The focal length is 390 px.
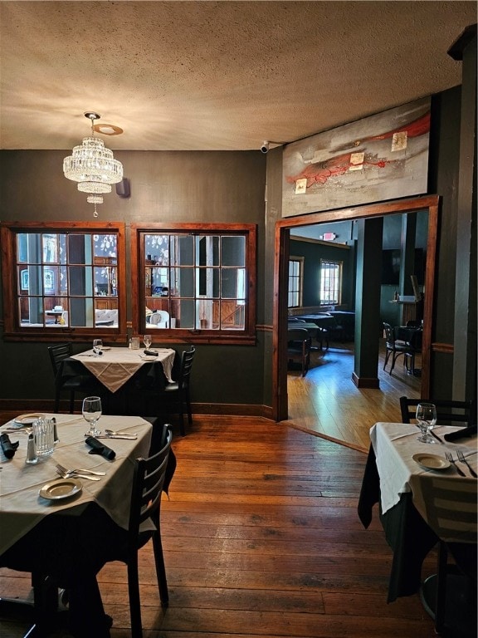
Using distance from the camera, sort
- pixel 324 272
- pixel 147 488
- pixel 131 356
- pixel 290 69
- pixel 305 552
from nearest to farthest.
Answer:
pixel 147 488, pixel 305 552, pixel 290 69, pixel 131 356, pixel 324 272

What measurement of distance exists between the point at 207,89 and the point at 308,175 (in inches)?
52.9

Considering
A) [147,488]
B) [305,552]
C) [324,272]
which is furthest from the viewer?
[324,272]

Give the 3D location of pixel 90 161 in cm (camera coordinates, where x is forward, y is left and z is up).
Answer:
(321, 123, 130)

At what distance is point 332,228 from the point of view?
11664 mm

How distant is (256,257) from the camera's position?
4391 millimetres

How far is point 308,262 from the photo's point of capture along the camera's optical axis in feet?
34.8

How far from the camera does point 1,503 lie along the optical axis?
1.25 metres

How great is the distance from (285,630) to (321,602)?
0.80ft

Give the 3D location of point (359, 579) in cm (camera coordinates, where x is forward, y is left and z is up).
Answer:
(197, -61, -132)

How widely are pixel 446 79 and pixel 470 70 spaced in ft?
1.40

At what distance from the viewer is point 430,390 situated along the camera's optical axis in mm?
3088

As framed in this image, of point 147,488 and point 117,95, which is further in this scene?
point 117,95

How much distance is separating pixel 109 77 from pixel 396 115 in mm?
2302

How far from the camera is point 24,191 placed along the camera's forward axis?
14.6 feet

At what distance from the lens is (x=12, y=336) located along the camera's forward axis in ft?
14.9

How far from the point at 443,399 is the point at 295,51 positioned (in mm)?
2707

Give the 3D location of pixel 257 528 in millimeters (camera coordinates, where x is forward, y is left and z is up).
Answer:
(2375, -114, -1280)

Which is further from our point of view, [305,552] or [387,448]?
[305,552]

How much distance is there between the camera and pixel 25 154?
14.4ft

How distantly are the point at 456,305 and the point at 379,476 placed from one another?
1406 millimetres

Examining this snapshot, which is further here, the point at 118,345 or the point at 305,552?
the point at 118,345

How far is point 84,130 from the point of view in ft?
12.7
